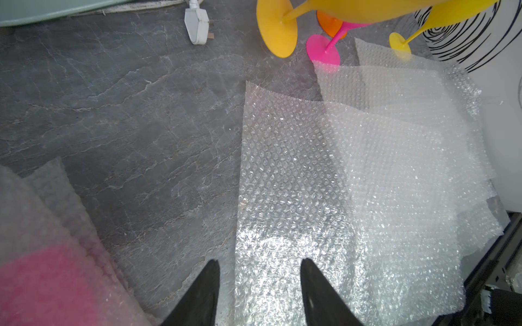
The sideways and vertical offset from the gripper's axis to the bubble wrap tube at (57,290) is 0.164 metres to the left and 0.064 metres down.
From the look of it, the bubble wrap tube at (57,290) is 0.147 metres from the camera.
